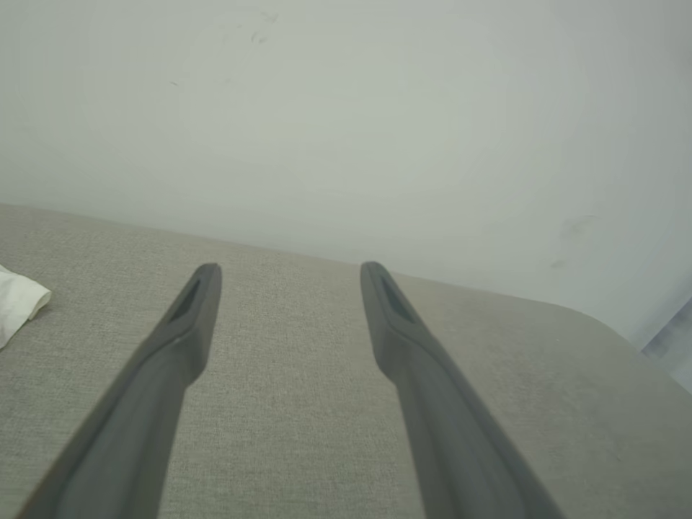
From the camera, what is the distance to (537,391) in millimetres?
395

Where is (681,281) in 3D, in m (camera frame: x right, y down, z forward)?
(0.874, 0.057, 0.991)

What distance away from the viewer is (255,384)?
270 millimetres

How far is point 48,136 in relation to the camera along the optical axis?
471mm

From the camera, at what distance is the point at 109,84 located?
45.9 cm

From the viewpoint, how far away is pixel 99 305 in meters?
0.28

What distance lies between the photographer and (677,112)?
0.72 meters

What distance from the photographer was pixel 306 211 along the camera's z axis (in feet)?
2.08

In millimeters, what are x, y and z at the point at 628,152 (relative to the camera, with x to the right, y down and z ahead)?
(556, -212, 740)

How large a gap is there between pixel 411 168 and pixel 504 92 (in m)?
0.19

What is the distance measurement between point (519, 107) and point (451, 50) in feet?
0.55

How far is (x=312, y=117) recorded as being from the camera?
55.4 centimetres

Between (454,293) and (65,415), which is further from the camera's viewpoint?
(454,293)

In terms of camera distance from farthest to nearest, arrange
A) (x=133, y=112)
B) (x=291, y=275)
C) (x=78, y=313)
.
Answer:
(x=133, y=112) > (x=291, y=275) > (x=78, y=313)

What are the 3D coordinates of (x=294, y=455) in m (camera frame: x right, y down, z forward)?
(-0.035, 0.131, 0.235)

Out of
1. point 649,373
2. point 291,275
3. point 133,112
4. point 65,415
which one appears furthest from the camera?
point 649,373

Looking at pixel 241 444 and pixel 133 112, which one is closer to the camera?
pixel 241 444

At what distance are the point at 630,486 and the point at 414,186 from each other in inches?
19.20

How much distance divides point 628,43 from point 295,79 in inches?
22.68

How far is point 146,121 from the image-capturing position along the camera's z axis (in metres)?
0.49

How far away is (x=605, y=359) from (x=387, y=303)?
0.59m

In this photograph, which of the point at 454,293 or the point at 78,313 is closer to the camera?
the point at 78,313

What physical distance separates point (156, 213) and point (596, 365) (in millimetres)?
695
